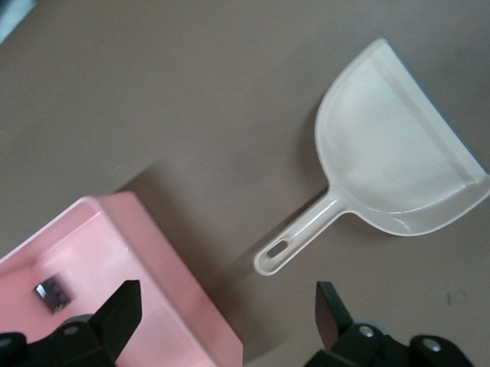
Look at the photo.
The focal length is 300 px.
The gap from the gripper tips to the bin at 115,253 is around 34.9cm.
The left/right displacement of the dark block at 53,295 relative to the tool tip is 29.6cm to the left.
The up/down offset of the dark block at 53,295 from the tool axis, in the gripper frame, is 13.5cm down.
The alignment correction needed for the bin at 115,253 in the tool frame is 19.3cm to the left and 6.5cm down.
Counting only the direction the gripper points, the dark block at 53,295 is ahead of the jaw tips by 28.8cm.
